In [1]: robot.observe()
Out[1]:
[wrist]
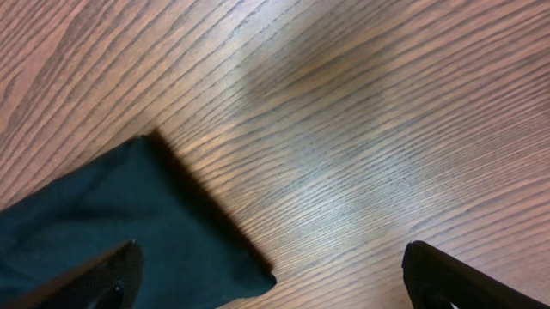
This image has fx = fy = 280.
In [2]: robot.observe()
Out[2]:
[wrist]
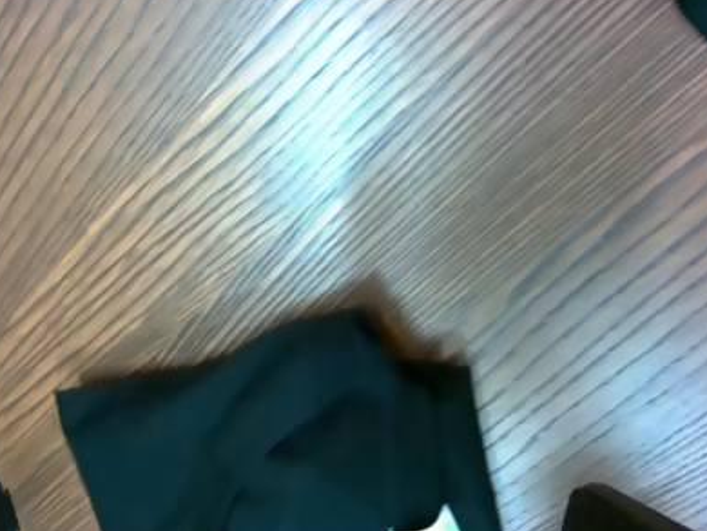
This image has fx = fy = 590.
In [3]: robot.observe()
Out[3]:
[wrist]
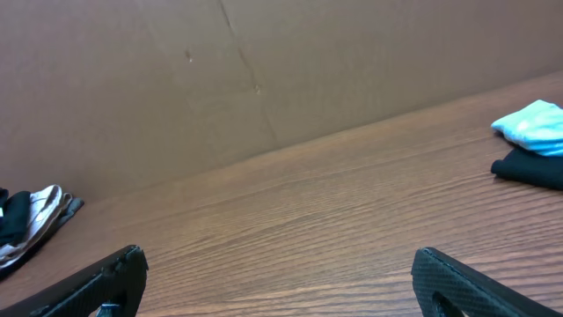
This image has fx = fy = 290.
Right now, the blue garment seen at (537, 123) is 0.43 meters from the gripper tips.
